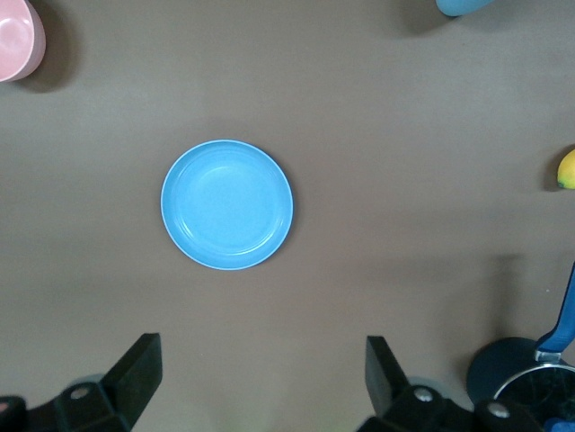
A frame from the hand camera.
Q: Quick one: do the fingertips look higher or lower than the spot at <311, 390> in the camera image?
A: In the camera image, the fingertips appear higher than the spot at <311, 390>.
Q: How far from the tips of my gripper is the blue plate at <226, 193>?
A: The gap is 40 centimetres.
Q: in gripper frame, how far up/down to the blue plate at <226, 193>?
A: Go 5 centimetres up.
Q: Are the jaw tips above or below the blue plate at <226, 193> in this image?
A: The jaw tips appear below the blue plate at <226, 193> in the image.
